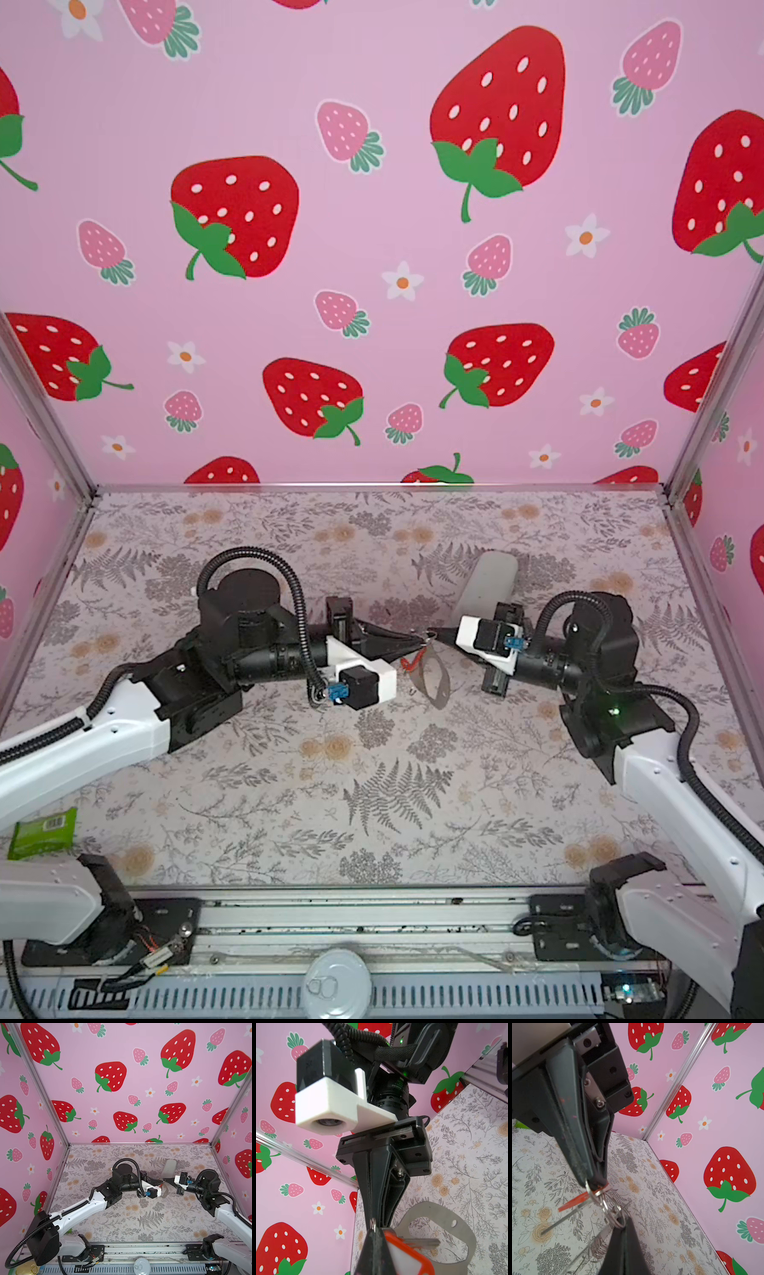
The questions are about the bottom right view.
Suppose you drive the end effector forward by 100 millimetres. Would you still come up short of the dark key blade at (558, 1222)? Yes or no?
Yes.

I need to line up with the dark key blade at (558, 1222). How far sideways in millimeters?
Left: 146 millimetres.

